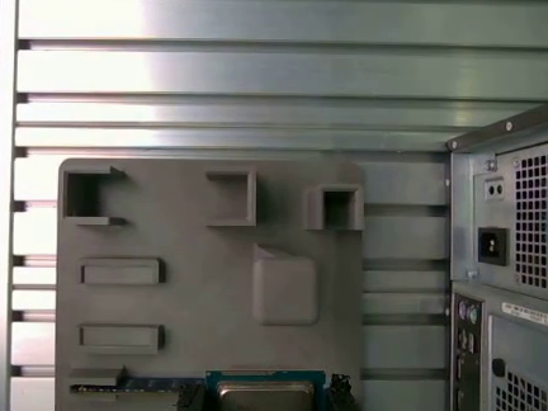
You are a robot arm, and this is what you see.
camera range to the grey moulded tray at (212, 278) (cm):
36
the long green memory stick at (136, 383) observed depth (cm):
34
the ribbed metal table at (212, 48) depth (from camera) (cm):
37
the spot at pixel (357, 173) distance from viewpoint (cm):
37
